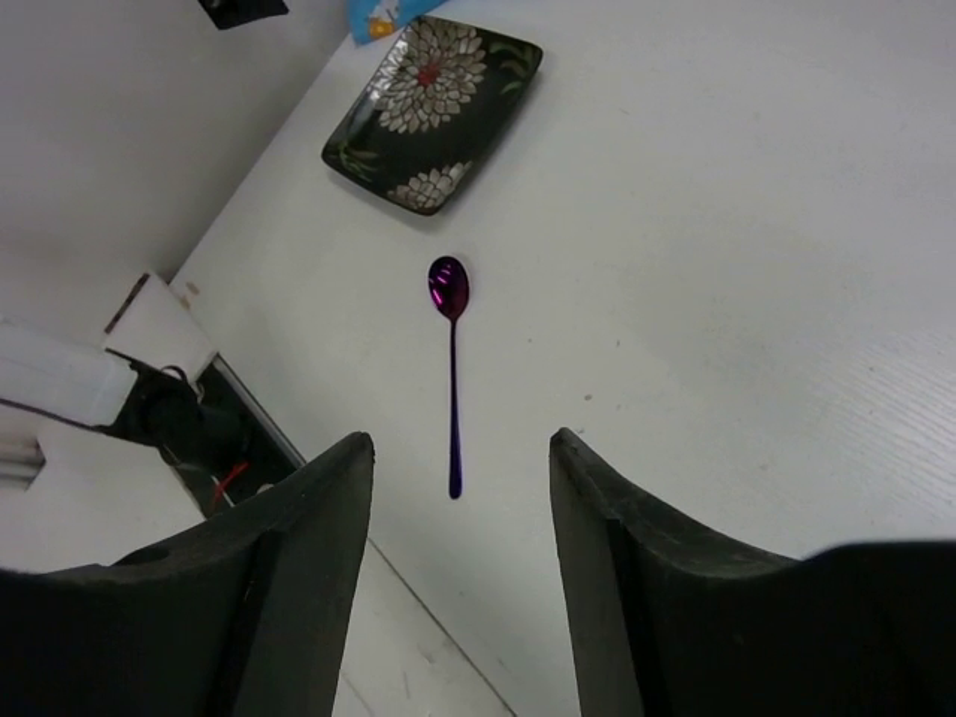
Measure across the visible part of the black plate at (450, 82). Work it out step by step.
Physical size: about 19.3 cm
Edges: (375, 193), (485, 30)
Size in pixels = sqrt((485 - 375)^2 + (193 - 30)^2) = 197 px
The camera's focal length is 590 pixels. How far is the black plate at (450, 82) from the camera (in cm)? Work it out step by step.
Depth = focal length * physical size / size in pixels = 590 * 19.3 / 197 = 57.8 cm
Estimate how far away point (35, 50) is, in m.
0.556
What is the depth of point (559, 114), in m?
0.533
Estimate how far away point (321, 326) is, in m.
0.595
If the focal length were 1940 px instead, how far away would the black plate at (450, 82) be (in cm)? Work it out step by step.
Depth = focal length * physical size / size in pixels = 1940 * 19.3 / 197 = 190.1 cm
